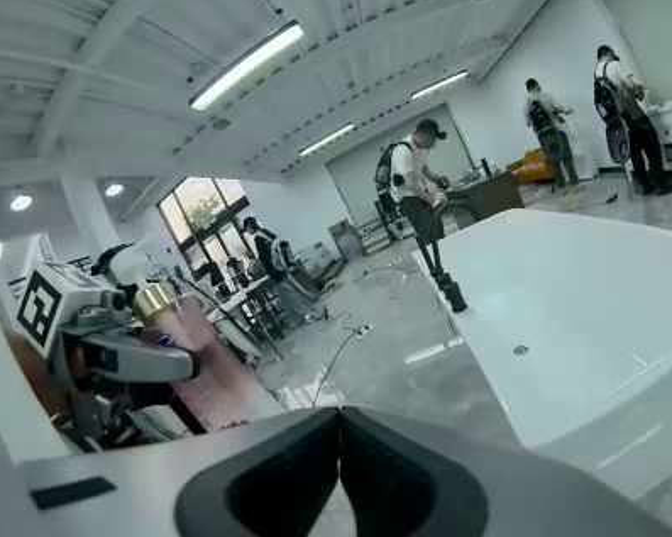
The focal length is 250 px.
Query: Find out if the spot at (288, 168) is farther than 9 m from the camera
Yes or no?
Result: No
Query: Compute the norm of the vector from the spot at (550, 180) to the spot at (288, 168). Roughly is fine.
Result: About 5.0 m apart.
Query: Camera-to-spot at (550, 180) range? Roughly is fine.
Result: Roughly 3.7 m.
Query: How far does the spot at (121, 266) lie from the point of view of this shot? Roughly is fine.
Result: I'd say 0.2 m.
